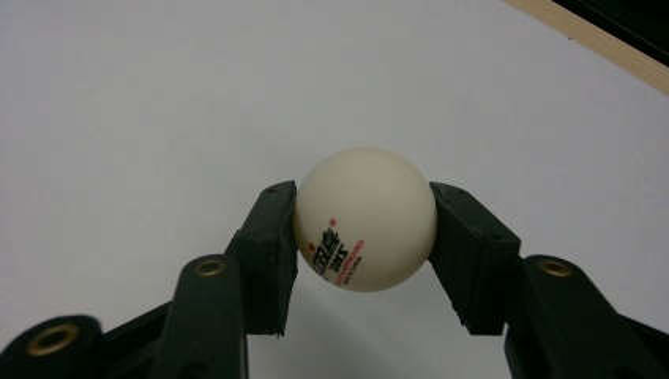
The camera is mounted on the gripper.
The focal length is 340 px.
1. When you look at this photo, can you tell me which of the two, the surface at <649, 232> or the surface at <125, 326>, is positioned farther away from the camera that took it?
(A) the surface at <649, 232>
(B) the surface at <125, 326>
A
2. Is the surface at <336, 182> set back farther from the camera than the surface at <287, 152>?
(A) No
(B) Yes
A
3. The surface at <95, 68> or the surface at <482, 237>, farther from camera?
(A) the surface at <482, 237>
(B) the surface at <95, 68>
B
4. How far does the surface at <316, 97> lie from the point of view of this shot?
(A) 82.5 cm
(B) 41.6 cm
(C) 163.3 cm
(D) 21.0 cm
D
